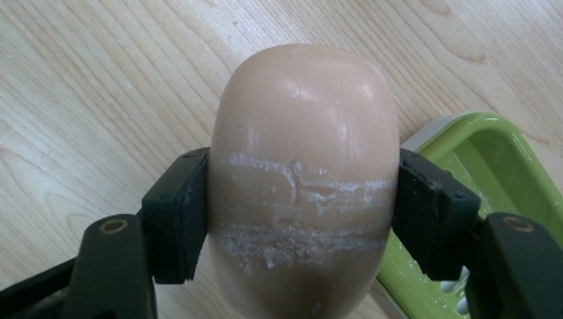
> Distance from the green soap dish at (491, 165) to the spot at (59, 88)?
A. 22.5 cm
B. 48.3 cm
A
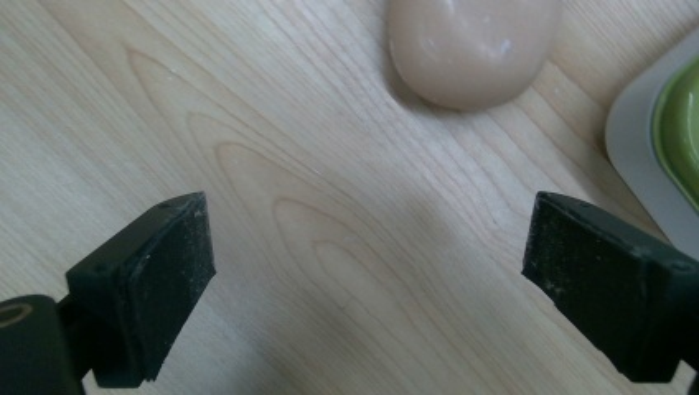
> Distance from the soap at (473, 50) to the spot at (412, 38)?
1.9 cm.
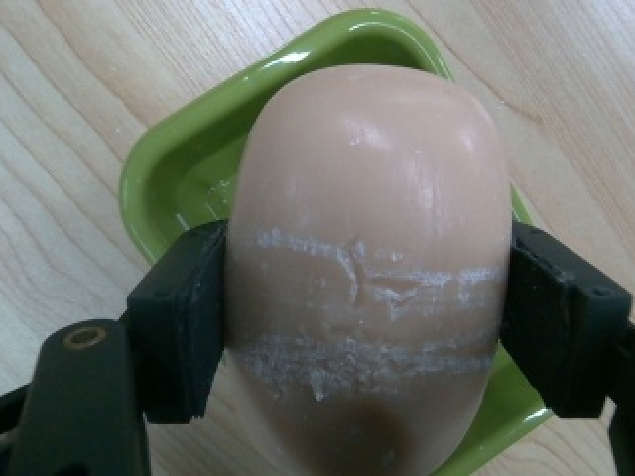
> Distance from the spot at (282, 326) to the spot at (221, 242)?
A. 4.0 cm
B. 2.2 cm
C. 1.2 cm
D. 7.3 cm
B
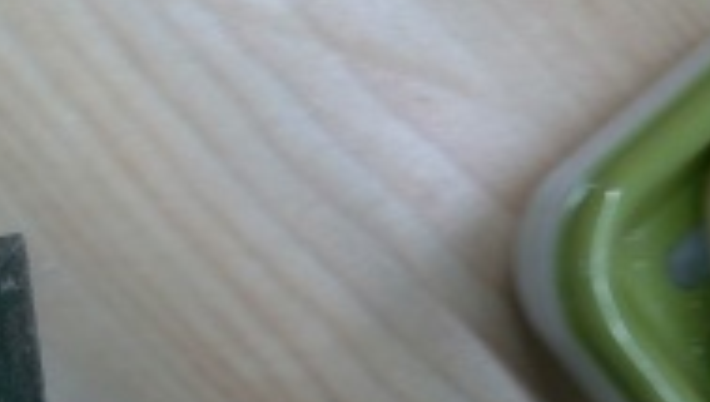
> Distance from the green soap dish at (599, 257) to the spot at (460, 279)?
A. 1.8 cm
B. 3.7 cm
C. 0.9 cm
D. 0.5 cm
B
